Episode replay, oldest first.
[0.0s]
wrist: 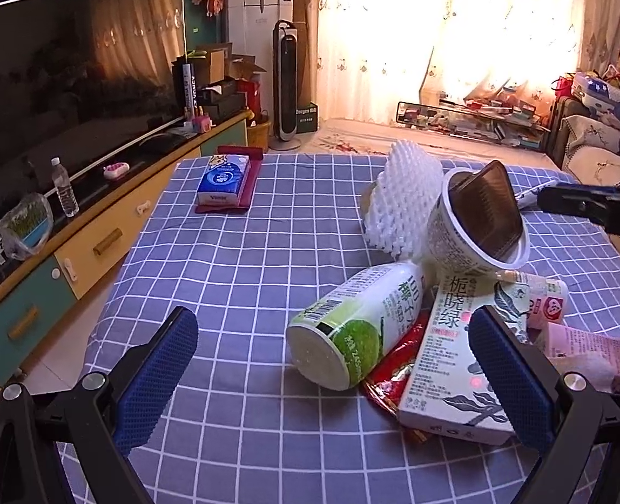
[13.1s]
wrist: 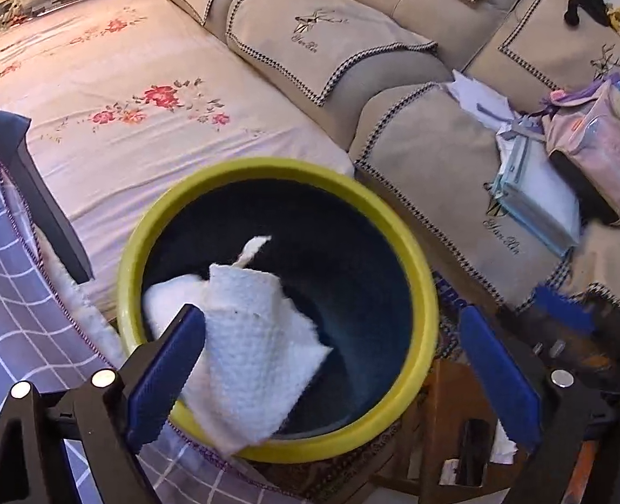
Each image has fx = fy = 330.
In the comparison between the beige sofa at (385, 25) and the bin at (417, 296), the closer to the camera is the bin.
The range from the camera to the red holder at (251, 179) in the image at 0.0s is 0.440 meters.
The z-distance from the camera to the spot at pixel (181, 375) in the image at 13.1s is 0.100 meters.
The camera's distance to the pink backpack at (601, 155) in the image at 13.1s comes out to 0.529 meters.
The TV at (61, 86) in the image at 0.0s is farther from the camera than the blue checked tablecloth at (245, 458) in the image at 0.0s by 0.829 meters.
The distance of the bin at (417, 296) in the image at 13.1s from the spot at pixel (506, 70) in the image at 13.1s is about 1.123 meters.
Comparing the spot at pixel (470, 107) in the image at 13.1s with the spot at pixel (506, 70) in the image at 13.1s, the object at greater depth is the spot at pixel (506, 70) in the image at 13.1s.
